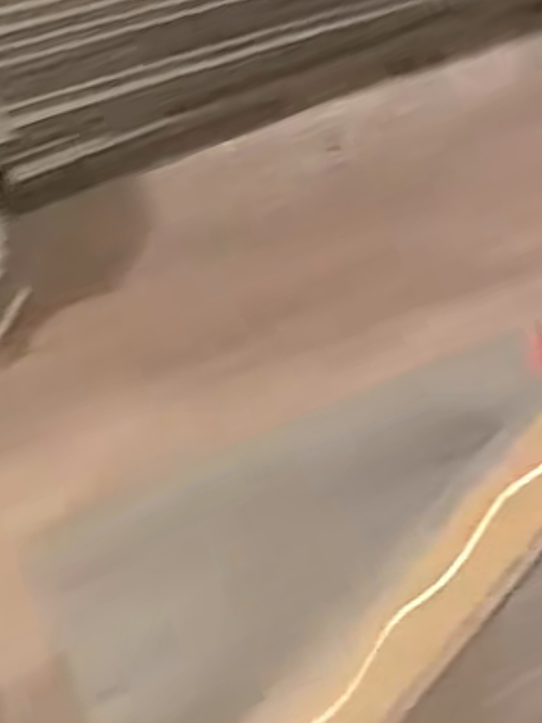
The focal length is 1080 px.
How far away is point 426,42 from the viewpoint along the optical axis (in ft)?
2.39

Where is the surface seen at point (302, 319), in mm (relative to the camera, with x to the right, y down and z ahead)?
(20, -29, 698)

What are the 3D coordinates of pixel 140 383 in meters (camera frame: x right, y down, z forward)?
(-0.082, 0.011, 0.687)

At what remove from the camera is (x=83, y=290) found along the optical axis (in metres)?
0.69

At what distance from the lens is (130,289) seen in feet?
2.29

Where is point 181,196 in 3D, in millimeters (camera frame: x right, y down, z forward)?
(-60, -112, 716)

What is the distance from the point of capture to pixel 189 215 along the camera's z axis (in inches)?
28.01

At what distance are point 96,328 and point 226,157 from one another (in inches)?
5.74

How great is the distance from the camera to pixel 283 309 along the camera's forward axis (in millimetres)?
700

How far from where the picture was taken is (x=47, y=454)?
66.8cm

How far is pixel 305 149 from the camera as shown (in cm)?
71.8

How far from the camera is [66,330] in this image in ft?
2.25

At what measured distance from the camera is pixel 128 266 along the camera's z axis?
702 mm
